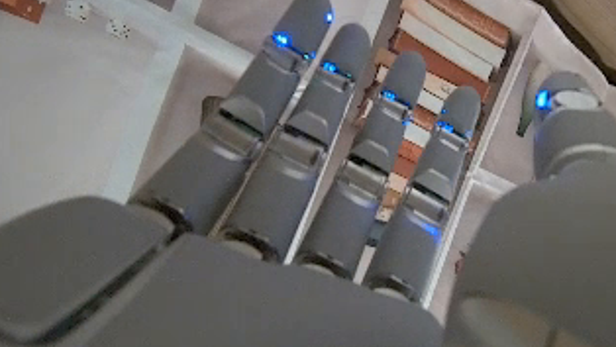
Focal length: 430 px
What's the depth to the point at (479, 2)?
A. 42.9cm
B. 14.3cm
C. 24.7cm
A.
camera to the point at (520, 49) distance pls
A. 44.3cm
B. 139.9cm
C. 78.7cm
A.
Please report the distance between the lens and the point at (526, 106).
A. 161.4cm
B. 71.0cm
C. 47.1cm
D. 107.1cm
C.
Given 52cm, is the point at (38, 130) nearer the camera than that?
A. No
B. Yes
B.
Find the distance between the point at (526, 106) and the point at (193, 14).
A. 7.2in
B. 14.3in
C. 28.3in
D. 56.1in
B.
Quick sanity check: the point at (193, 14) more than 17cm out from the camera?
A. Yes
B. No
A.
